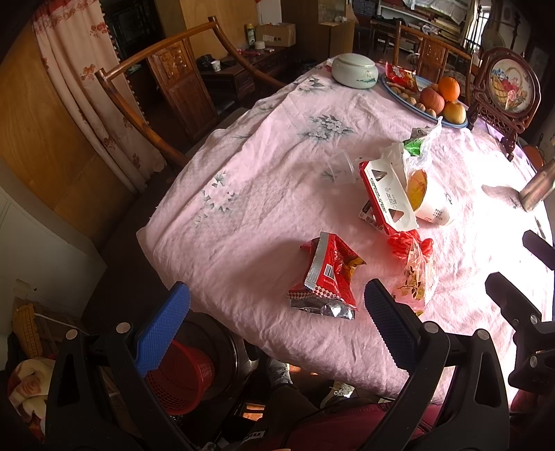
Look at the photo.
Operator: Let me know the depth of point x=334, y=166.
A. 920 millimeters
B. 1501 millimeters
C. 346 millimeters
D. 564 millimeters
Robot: C
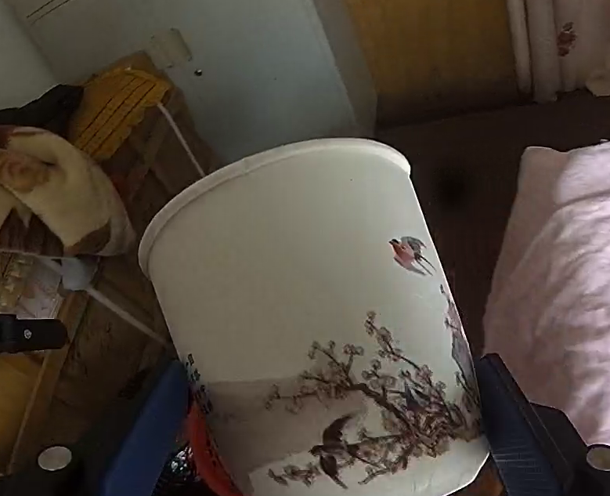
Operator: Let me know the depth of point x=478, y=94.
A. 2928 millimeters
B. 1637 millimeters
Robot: B
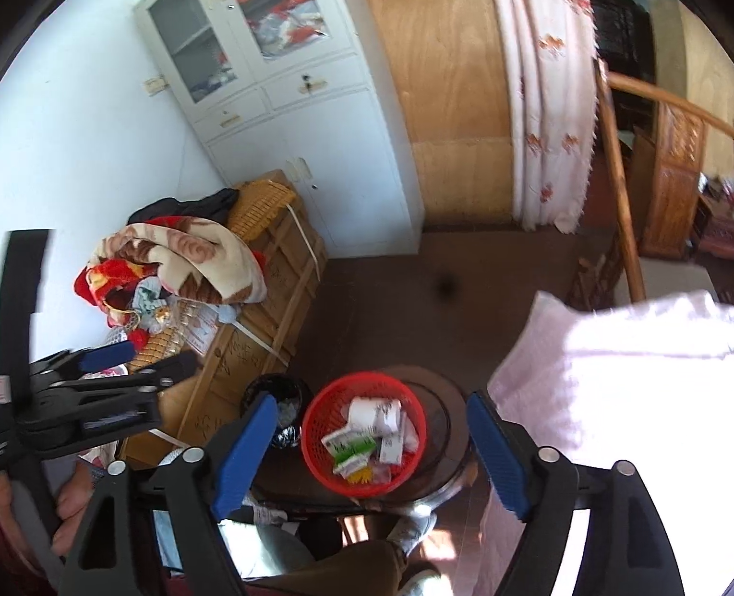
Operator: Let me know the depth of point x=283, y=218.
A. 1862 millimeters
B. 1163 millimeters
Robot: B
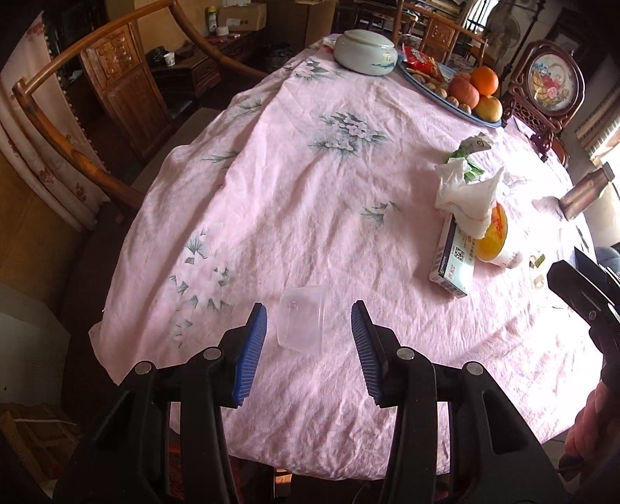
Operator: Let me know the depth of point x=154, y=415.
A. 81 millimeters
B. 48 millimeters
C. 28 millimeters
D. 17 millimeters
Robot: B
